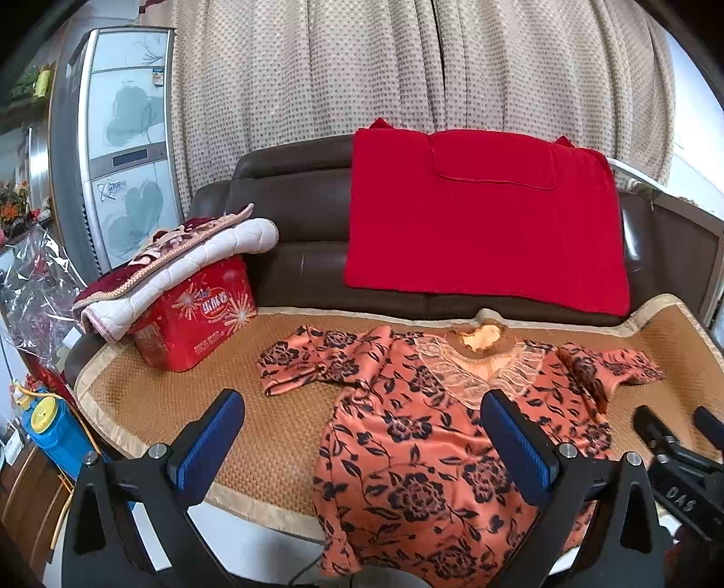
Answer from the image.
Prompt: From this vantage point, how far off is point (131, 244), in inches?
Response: ~36.0 in.

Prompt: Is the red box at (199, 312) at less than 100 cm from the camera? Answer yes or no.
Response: Yes.

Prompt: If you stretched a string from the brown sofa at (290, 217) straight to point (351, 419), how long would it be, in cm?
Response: ~64.7 cm.

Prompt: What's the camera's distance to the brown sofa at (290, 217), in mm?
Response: ~833 mm.

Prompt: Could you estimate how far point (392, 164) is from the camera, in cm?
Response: ~73.5 cm.

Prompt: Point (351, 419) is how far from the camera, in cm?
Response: ~44.8 cm.

